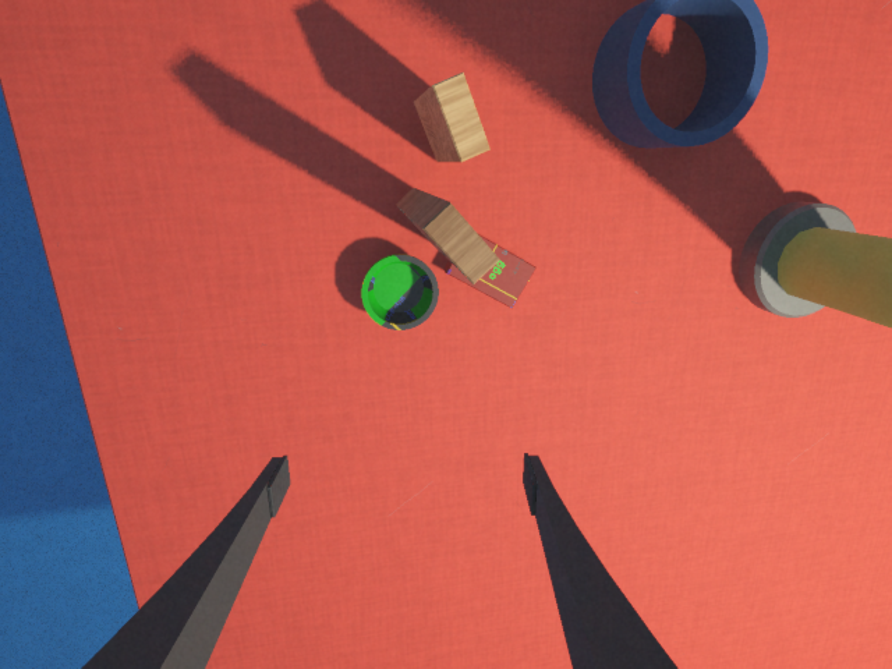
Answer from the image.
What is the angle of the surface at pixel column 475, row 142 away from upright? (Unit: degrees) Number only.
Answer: 90
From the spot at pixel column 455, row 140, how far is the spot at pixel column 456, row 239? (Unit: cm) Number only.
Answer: 7
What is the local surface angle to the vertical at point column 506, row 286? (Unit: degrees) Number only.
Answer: 90
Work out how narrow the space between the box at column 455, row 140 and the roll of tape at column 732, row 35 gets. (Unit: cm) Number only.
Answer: 10
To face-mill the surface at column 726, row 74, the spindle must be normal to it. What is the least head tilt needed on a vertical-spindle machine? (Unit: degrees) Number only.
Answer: 90
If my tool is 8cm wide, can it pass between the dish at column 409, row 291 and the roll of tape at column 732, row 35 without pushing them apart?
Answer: Yes
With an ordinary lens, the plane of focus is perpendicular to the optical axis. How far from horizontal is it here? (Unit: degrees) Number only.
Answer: 21
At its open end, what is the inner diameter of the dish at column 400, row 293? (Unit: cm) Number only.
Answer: 4
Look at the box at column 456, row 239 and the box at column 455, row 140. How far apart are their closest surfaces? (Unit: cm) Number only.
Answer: 2
